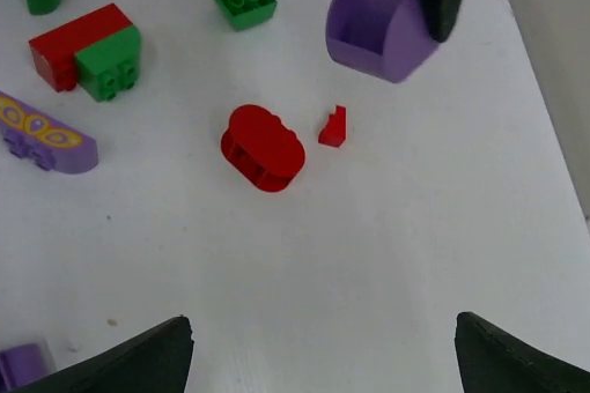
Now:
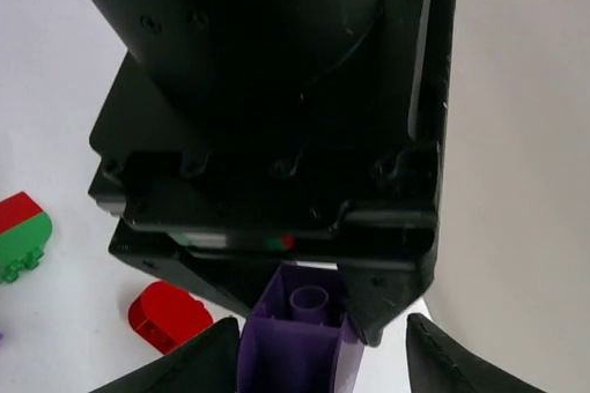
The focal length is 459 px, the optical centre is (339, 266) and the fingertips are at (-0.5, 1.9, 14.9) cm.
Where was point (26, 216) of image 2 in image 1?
[116, 28]
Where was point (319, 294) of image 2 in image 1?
out of view
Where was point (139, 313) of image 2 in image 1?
[228, 138]
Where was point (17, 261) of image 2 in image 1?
[108, 71]
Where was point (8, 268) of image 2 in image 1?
[101, 78]
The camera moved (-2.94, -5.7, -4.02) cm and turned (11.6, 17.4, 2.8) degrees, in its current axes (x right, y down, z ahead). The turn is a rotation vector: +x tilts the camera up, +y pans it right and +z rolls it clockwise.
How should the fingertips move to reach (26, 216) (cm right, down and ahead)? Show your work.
Same point in image 1: (116, 28)
Lens distortion: small
Corrected for the turn = (116, 28) rotated by (-11.6, -17.4, -2.8) degrees = (-73, 114)
Shift in y = 114 - 216 = -102 px
Pixels from centre = 114 - 266 = -152 px
Depth = (focal length * move down - pixels from centre * move ahead) / shift = (459 * (-5.7) - (-152) * (-4.02)) / (-102) = (-2616.3 - 611.04) / (-102) = -3227.34 / (-102) = 31.6 cm
Right of the camera ~ -21.8 cm
Down from the camera ~ -3.5 cm
Offset = (right, down, depth) - fingertips = (-21.8, -3.5, 31.6) - (-0.5, 1.9, 14.9) = (-21.3, -5.4, 16.7) cm
Between the fingers? no
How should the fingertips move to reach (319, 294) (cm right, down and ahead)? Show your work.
Same point in image 1: out of view, so can't triangulate
Estimated depth ~ 16.0 cm
Right of the camera = (x - centre x) * depth / focal length = (319 - 339) * 16.0 / 459 = -0.7 cm
Down from the camera = (y - centre y) * depth / focal length = (294 - 266) * 16.0 / 459 = 1.0 cm
Offset = (right, down, depth) - fingertips = (-0.7, 1.0, 16.0) - (-0.5, 1.9, 14.9) = (-0.2, -0.9, 1.1) cm
Between the fingers? maybe
